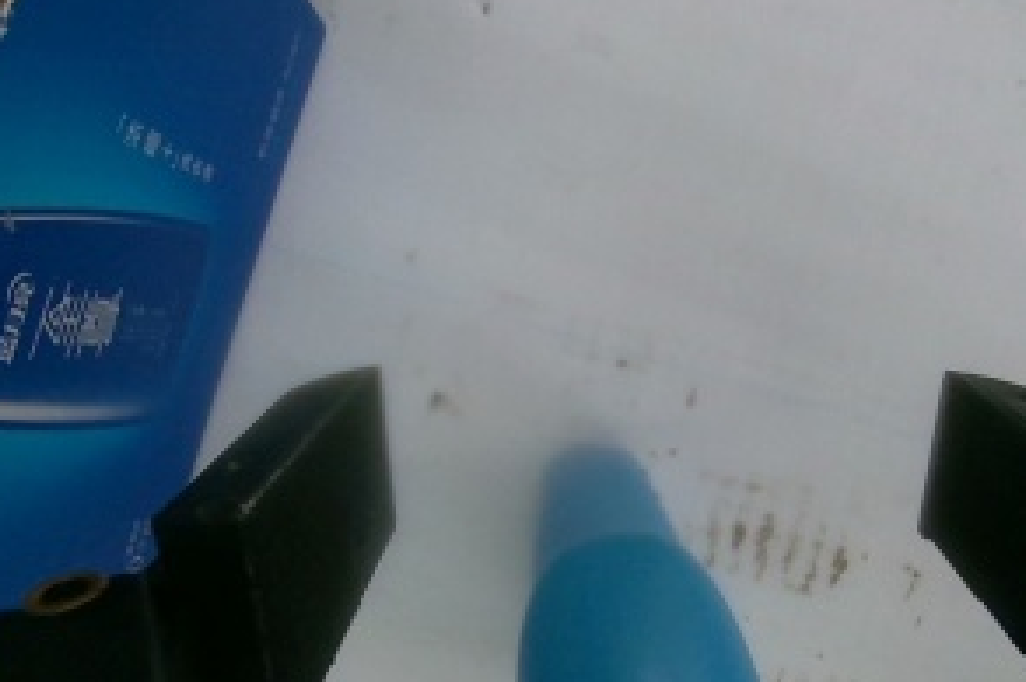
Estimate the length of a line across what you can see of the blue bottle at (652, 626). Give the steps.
Physical size ≈ 4.6 cm
Endpoints: (523, 626), (737, 626)
Size in pixels = 737 - 523 = 214 px
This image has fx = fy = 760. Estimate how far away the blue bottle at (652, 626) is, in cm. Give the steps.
Distance from the camera = focal length · physical size / size in pixels = 760 · 4.6 / 214 = 16.3 cm
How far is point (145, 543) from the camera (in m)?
0.280
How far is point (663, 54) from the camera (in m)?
0.302
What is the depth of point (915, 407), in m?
0.317
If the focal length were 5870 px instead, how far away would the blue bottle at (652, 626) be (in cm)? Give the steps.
Distance from the camera = focal length · physical size / size in pixels = 5870 · 4.6 / 214 = 126.2 cm
